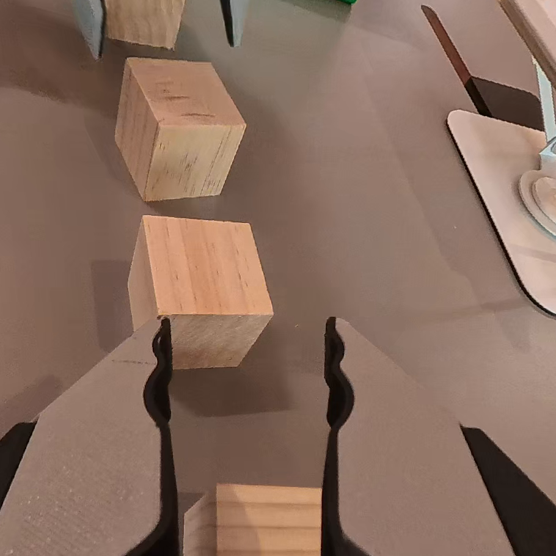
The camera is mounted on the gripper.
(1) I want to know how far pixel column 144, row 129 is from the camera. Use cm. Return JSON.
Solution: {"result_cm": 27.3}
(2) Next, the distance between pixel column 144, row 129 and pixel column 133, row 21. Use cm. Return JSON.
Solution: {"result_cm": 13.5}
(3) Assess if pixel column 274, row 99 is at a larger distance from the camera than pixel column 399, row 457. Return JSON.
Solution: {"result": true}
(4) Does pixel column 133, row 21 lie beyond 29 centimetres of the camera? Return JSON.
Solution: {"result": true}
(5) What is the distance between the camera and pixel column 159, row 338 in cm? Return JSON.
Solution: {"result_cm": 12.2}
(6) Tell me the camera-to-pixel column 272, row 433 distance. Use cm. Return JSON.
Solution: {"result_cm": 23.2}
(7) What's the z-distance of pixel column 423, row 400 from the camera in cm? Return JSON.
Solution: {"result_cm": 9.9}
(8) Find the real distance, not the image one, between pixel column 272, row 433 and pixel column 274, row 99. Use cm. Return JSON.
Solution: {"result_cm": 27.0}
